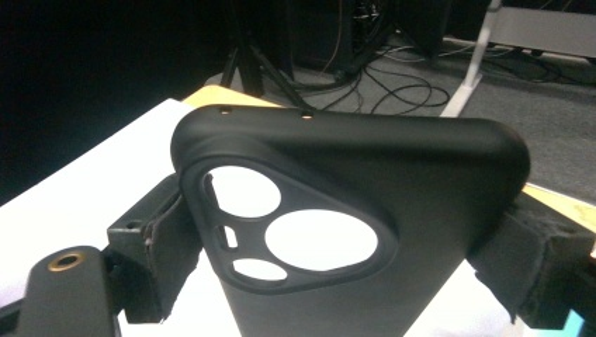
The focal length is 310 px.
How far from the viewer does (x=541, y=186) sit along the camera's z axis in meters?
1.12

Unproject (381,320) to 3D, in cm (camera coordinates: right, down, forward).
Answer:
(3.0, 5.4, 10.7)

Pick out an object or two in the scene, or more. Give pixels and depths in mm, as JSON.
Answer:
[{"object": "single black phone case", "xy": [392, 211], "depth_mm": 72}]

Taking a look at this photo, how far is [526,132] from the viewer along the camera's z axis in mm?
1310

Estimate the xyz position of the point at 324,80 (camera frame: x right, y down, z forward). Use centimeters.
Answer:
(15.0, -49.1, 172.4)

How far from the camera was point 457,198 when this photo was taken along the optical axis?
69 millimetres

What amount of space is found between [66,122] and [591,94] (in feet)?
7.18

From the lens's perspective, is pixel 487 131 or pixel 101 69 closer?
pixel 487 131

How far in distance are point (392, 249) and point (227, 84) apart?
1550mm

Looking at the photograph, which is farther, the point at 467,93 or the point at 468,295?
the point at 467,93

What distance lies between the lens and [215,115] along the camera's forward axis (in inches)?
2.64

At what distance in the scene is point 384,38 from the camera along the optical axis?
1.89 meters

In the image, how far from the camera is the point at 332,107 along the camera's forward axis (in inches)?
62.26

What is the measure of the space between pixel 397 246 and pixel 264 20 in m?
1.52

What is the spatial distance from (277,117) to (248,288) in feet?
0.18

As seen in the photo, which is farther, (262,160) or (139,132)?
(139,132)

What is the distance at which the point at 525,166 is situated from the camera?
6.5cm

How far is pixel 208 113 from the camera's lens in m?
0.07
